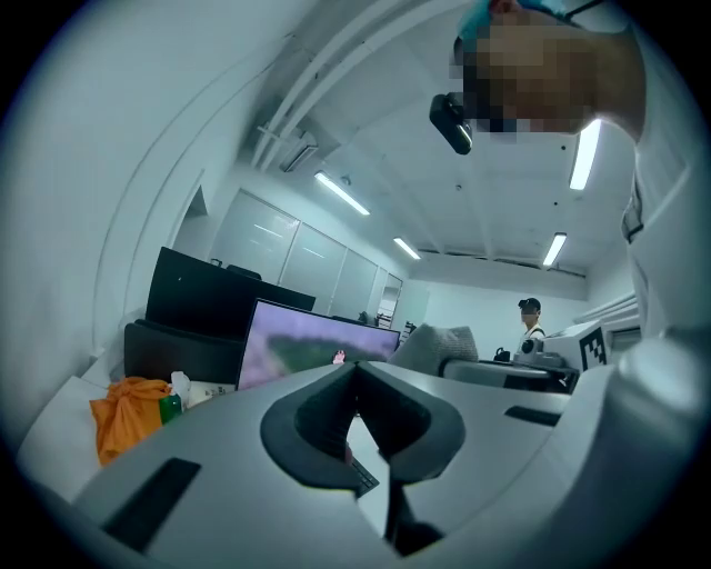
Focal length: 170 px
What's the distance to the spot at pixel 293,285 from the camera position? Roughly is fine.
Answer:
~2.9m.
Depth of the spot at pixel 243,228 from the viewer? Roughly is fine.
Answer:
~2.3m.
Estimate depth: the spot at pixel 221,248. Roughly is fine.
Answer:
~2.1m.
